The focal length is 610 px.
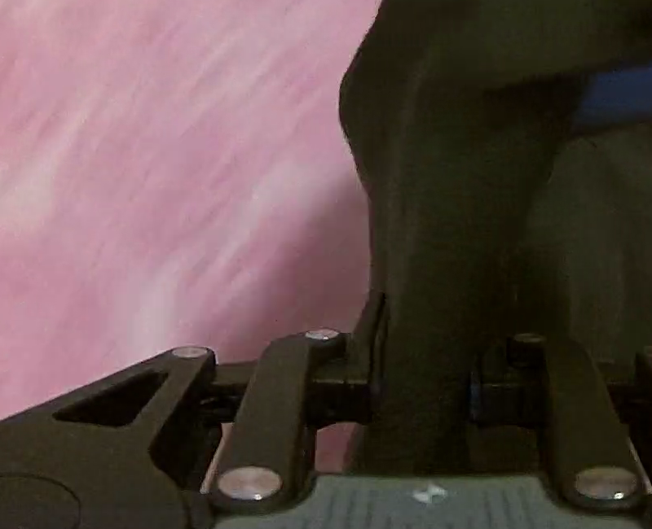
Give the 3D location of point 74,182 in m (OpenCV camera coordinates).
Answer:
(-0.136, -0.039, 0.306)

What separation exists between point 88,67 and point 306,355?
1.004 ft

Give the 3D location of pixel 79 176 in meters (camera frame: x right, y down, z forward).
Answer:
(-0.134, -0.043, 0.309)

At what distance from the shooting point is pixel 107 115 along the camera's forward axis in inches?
12.95

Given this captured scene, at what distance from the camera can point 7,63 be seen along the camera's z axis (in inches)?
12.70

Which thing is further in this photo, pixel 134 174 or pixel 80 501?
pixel 134 174

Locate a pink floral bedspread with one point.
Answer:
[74,99]

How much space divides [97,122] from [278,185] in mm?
111

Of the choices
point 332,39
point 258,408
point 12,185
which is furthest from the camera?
point 332,39

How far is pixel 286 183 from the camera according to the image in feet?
1.137

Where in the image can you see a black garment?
(441, 148)

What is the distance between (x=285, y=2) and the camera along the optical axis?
0.408 meters

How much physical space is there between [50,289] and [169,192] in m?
0.084

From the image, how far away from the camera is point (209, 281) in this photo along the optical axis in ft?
1.011

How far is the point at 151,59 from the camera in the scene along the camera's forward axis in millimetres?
355

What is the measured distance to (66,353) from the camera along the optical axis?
27.0cm

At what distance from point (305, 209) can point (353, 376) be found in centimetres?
24.8

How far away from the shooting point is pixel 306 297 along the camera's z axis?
0.318 meters

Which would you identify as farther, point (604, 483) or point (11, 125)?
point (11, 125)
